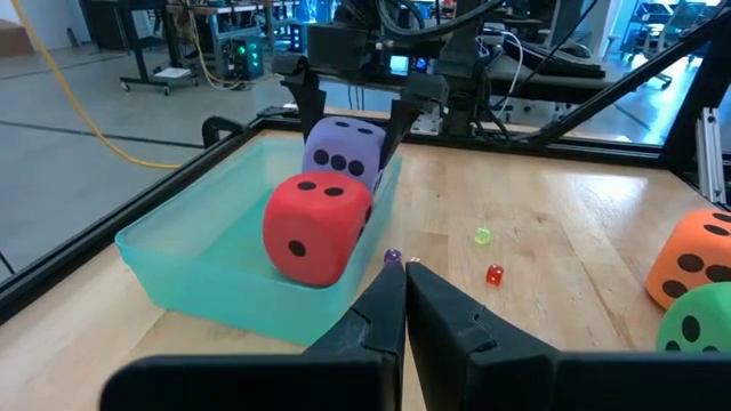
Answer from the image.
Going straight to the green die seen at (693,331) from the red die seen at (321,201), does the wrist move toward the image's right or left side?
right
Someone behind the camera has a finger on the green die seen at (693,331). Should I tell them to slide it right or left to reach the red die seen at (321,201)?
left
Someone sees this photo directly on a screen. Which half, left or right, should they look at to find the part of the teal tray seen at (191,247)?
left
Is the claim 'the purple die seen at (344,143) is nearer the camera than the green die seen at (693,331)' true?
no
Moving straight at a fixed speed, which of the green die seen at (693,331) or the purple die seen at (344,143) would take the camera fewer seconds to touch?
the green die
